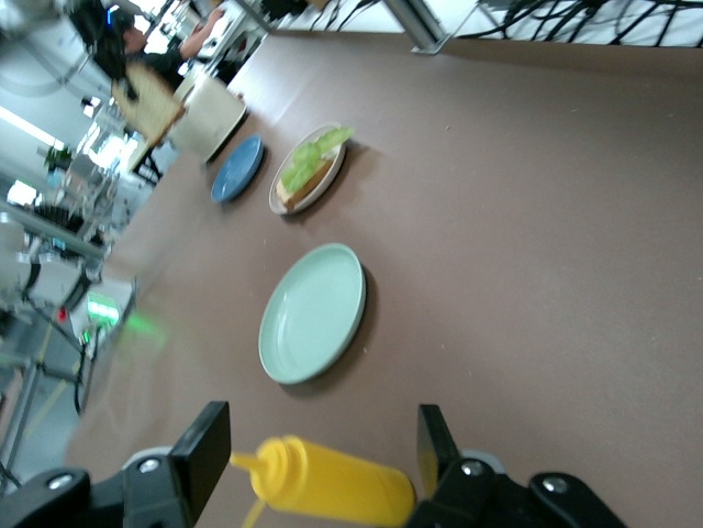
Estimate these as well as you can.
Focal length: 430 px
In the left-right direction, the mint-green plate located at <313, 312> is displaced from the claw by 4.1cm left.
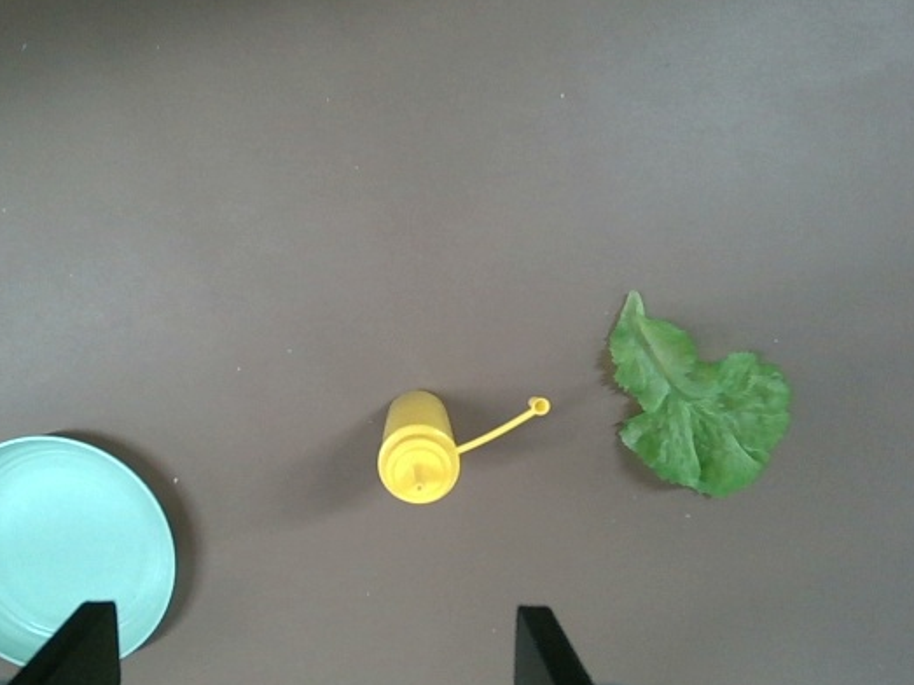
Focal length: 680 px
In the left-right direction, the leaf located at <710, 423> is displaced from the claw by 27.4cm right.
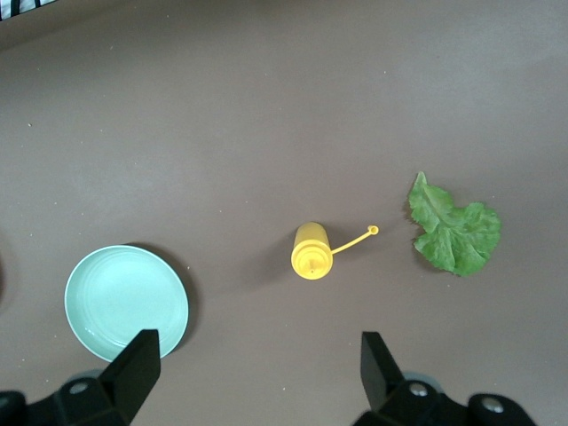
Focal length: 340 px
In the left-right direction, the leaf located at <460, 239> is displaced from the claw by 27.4cm right.
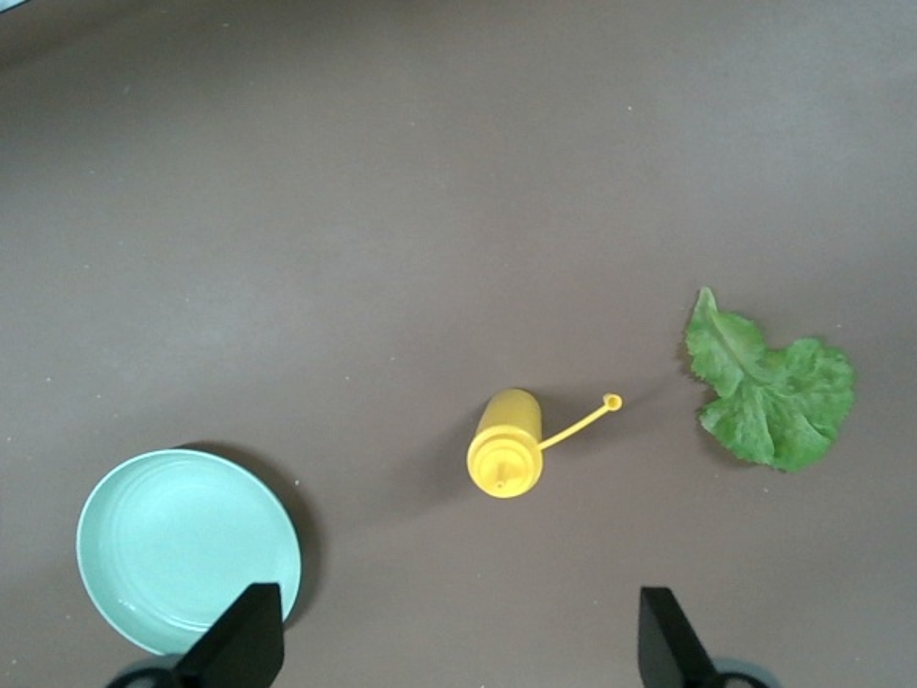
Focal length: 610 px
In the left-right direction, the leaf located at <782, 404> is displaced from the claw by 24.2cm right.
